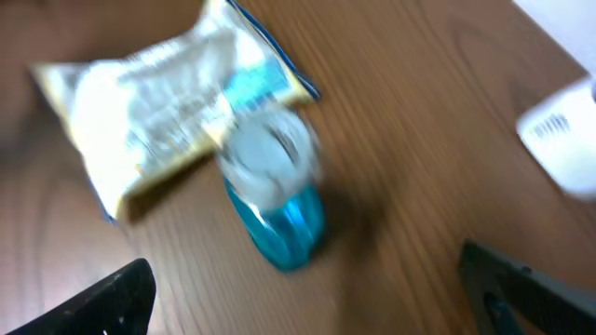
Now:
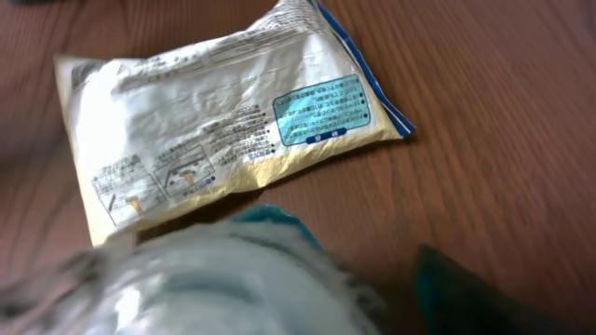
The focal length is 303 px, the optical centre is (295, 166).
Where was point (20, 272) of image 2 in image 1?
[29, 247]
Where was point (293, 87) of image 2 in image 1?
[233, 69]
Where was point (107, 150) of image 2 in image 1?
[107, 129]
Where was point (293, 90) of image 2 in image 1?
[233, 72]
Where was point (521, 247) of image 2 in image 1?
[392, 155]
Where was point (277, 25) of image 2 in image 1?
[216, 27]
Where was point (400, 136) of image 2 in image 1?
[311, 96]
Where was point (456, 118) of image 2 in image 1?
[346, 80]
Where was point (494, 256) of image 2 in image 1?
[378, 163]
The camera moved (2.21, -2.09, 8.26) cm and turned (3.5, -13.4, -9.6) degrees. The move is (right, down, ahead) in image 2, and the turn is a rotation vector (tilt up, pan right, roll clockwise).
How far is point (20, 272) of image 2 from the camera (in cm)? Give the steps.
Match in image 1: (29, 247)
Lens distortion: small
With the camera's turn undone = (29, 247) rotated by (-3.5, 13.4, 9.6) degrees = (123, 219)
Parallax in x = 123 - 20 = 103 px
Pixels from centre = 123 - 295 = -172 px
Depth = (focal length × move right - pixels from centre × move ahead) / parallax = (303 × 2.21 - (-172) × 8.26) / 103 = (669.63 - (-1420.72)) / 103 = 2090.35 / 103 = 20.3 cm
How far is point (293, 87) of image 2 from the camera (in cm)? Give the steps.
Match in image 1: (233, 69)
Lens distortion: small
With the camera's turn undone = (233, 69) rotated by (-3.5, 13.4, 9.6) degrees = (320, 87)
Parallax in x = 320 - 293 = 27 px
Pixels from centre = 320 - 295 = 25 px
Depth = (focal length × move right - pixels from centre × move ahead) / parallax = (303 × 2.21 - 25 × 8.26) / 27 = (669.63 - 206.5) / 27 = 463.13 / 27 = 17.2 cm
